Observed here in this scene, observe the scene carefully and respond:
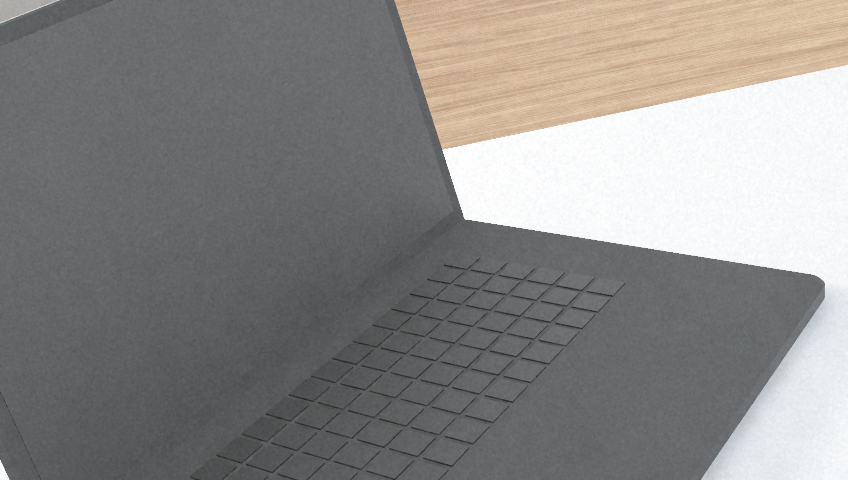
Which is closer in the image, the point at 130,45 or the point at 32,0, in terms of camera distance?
the point at 130,45

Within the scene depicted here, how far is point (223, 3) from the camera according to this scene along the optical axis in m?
0.680

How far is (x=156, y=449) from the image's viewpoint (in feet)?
2.064

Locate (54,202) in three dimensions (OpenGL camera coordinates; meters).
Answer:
(-0.168, 0.017, -0.590)

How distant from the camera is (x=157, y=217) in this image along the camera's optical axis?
0.637m

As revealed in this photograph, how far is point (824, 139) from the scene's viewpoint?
2.989 ft

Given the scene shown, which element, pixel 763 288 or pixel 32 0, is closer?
pixel 763 288

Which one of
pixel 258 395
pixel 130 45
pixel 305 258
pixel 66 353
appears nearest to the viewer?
pixel 66 353

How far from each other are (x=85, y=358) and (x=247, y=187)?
0.136 meters

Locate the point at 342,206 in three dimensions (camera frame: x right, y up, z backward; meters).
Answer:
(-0.047, 0.019, -0.745)

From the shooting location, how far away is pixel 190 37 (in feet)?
2.167

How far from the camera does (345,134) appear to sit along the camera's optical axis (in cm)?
75.1

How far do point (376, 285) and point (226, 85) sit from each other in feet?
0.517

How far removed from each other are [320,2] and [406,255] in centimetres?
16.0

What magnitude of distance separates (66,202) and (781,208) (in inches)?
17.74

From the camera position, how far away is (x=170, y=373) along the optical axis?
638mm

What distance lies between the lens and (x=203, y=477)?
61.1 cm
